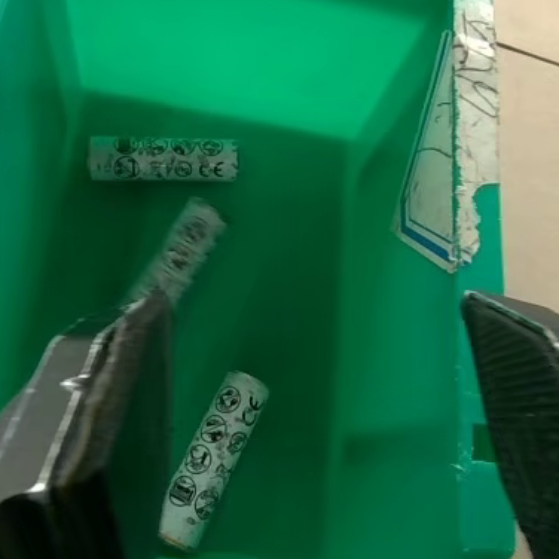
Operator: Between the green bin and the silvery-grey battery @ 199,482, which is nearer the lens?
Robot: The silvery-grey battery.
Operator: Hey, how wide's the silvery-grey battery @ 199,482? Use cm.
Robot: ~1.5 centimetres.
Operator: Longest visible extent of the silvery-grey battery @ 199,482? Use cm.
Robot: ~5.0 centimetres.
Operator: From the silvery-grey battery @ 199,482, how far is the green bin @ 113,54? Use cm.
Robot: ~13.8 centimetres.
